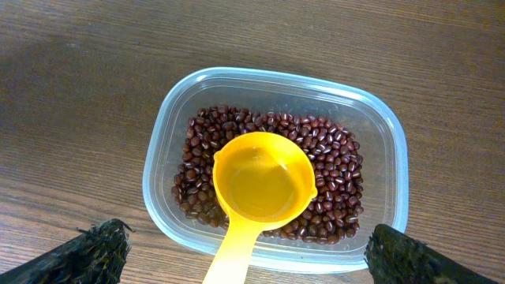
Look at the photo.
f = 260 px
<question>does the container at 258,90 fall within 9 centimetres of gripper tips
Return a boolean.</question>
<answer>False</answer>
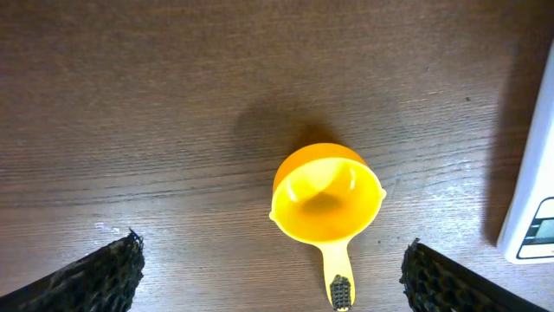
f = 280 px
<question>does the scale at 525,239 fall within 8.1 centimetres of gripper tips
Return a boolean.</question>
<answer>False</answer>
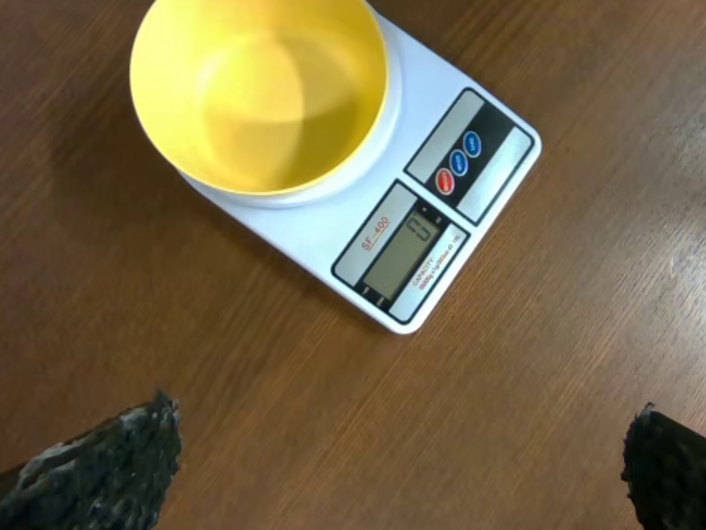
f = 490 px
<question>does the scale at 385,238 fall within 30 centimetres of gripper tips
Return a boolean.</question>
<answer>True</answer>
